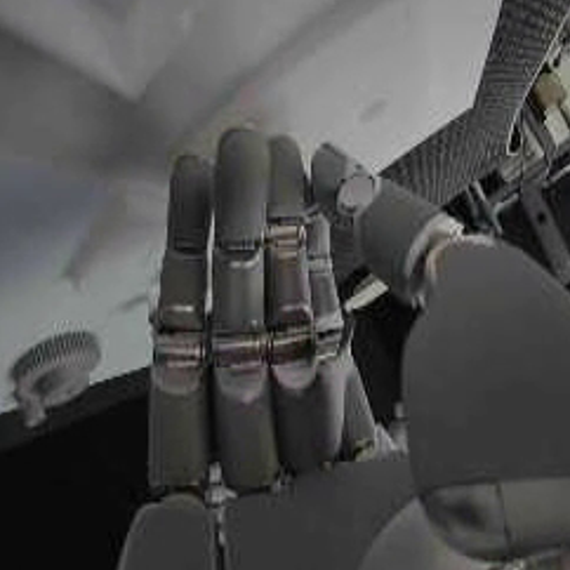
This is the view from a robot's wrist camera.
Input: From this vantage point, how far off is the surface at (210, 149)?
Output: 12.1 cm
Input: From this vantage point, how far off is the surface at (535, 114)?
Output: 86.1 cm
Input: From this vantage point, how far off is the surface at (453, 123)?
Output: 23.1 cm
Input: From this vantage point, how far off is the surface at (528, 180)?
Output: 88.4 cm
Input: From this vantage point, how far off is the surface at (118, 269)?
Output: 15.8 cm
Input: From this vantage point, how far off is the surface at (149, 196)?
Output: 12.6 cm
